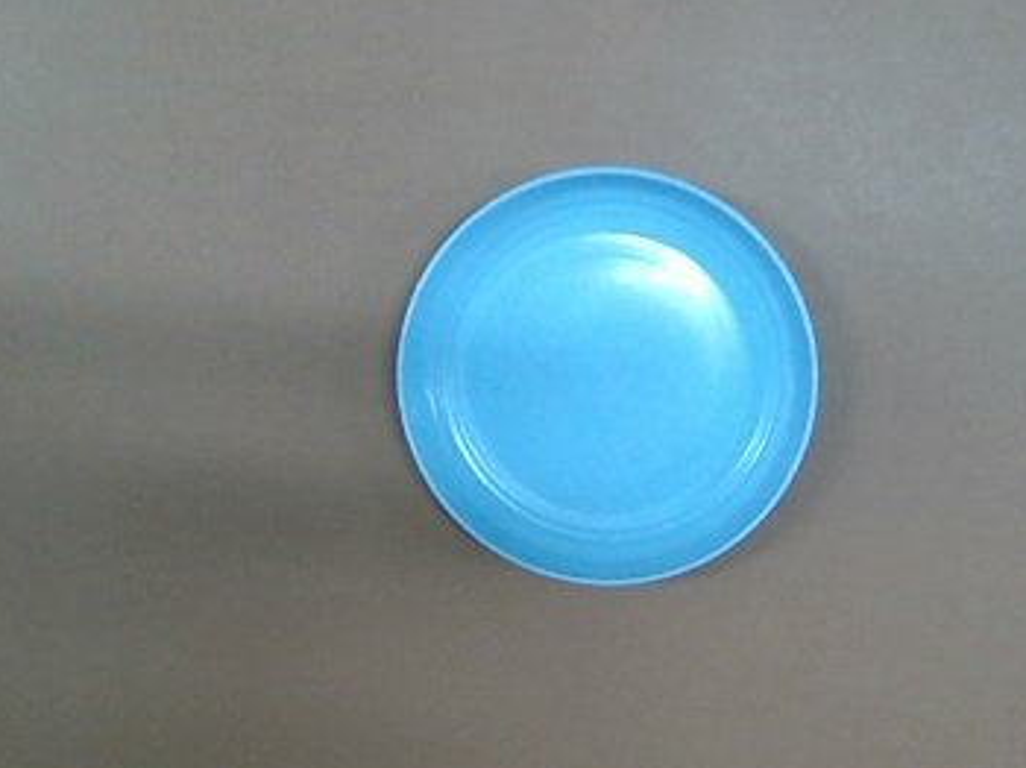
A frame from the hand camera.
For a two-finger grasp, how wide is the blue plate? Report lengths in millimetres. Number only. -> 199
